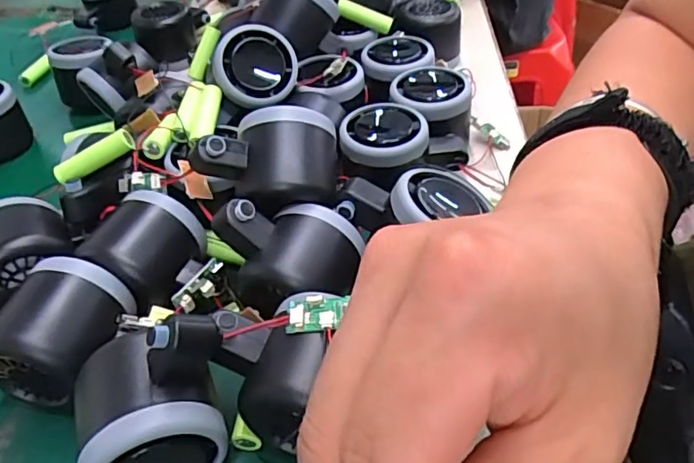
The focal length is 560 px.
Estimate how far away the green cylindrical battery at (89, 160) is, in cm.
33.9
